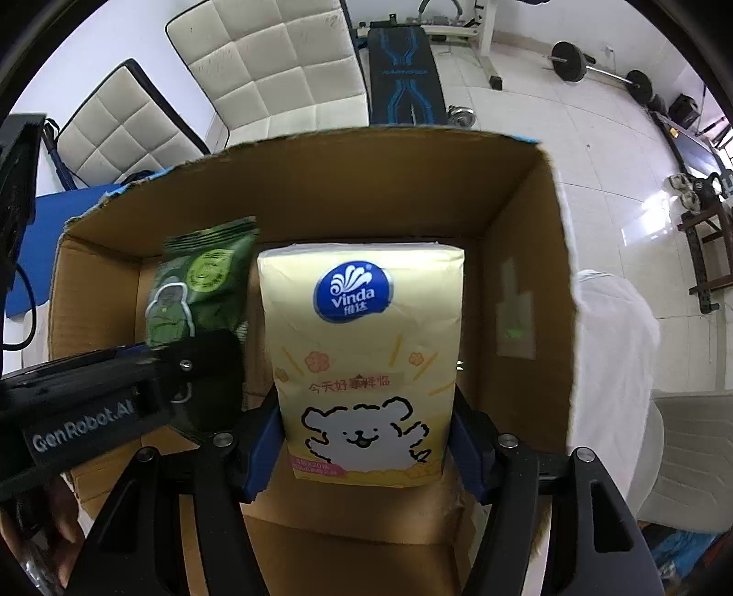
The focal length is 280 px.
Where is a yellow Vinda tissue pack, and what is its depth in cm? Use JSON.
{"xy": [361, 348], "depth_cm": 8.0}
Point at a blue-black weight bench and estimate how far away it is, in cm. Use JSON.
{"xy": [403, 74], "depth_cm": 80.3}
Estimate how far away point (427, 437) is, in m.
0.09
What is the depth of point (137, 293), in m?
0.20
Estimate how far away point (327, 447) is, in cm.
9.0
